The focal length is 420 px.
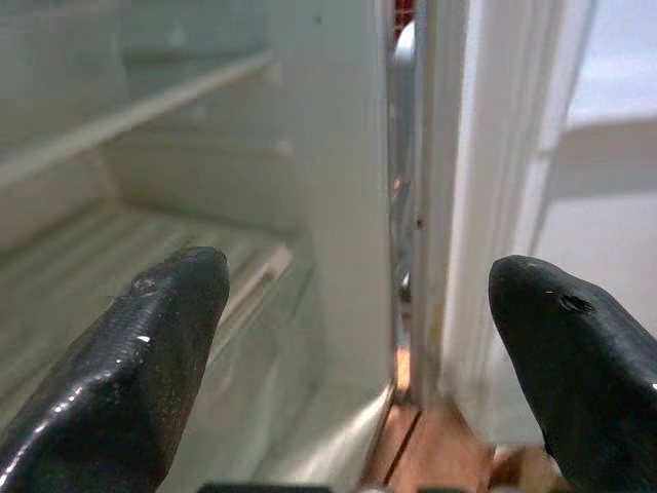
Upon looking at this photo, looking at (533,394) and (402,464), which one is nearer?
(533,394)

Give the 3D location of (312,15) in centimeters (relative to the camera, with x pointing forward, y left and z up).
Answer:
(29.8, 1.4, 16.5)

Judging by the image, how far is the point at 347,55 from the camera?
0.31 metres

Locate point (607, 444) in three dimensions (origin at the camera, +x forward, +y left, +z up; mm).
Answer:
(65, -43, -31)

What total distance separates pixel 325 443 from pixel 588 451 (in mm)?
443

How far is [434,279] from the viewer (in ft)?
1.30

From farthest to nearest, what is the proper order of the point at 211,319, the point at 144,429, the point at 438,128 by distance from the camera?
the point at 438,128
the point at 211,319
the point at 144,429

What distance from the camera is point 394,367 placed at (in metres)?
0.52

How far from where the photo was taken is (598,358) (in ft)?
0.21

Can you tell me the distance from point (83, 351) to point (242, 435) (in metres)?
0.38

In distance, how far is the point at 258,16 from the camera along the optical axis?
12.25 inches

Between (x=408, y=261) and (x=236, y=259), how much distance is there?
163mm

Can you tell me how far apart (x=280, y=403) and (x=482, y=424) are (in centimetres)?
21.3

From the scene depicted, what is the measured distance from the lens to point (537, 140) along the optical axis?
0.25 metres

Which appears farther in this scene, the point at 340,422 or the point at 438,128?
the point at 340,422

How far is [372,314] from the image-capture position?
45.8 centimetres

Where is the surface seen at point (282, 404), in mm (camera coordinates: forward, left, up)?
(474, 56, -178)

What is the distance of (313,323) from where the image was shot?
48.9 centimetres

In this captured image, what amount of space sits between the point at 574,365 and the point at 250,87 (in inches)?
13.09

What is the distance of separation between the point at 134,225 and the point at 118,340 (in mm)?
397

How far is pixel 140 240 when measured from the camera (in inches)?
15.53

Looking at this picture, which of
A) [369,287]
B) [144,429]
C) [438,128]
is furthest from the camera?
[369,287]

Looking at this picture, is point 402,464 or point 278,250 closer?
point 278,250
